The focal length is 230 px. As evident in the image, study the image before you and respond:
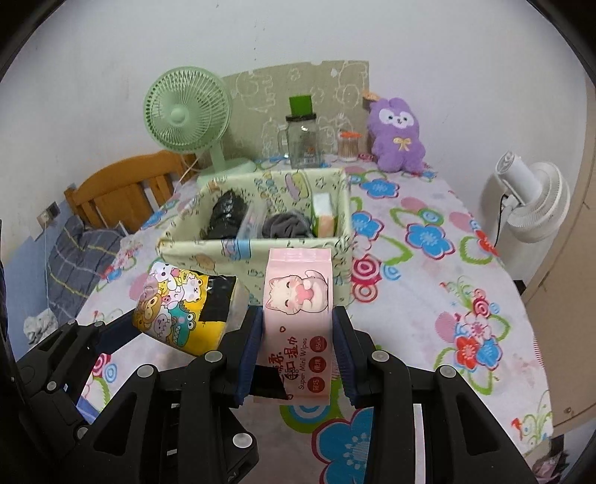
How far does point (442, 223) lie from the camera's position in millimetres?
324

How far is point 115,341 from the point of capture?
4.19 inches

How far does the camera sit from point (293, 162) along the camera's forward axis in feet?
1.694

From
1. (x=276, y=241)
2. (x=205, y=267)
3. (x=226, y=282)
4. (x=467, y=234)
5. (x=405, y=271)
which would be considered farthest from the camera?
(x=467, y=234)

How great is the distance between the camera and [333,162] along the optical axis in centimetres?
55.8

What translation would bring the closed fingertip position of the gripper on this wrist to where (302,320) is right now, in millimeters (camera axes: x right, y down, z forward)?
(2, -3, -15)

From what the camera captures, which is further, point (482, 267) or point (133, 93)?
point (133, 93)

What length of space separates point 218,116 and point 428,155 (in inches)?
23.12

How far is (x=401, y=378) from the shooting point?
63 millimetres

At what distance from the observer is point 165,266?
138 mm

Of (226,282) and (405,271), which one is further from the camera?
(405,271)

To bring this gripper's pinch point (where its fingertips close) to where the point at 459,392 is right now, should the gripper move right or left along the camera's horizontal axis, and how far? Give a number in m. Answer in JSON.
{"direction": "right", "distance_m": 0.053}

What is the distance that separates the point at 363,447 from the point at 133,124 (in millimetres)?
993

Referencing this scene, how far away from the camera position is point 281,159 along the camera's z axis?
2.018 ft

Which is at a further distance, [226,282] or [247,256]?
[247,256]

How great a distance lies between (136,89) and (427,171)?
939mm

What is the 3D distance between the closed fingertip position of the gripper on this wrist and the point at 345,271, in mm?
79

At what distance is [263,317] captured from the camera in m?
0.118

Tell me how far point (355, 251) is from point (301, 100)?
363 mm

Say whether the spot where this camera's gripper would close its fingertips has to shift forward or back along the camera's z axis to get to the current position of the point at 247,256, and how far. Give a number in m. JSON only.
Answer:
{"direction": "forward", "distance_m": 0.064}

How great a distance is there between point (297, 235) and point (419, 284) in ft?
0.519

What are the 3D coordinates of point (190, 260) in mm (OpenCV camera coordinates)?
(-103, 5, 207)

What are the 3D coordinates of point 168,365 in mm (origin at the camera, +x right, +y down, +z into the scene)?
(-142, 123, 205)

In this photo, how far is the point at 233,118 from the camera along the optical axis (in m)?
0.574

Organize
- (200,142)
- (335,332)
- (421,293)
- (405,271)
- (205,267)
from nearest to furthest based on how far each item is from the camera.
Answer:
(335,332)
(205,267)
(421,293)
(405,271)
(200,142)

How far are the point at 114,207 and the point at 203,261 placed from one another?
0.984 meters

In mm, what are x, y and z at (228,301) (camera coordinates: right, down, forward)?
(-37, 25, 119)
